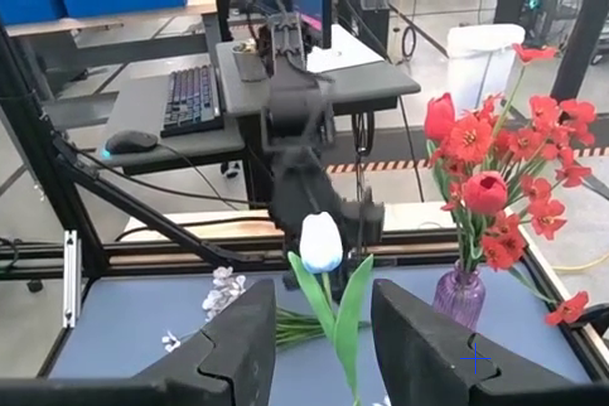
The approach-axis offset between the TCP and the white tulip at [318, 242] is 28.2 centimeters.
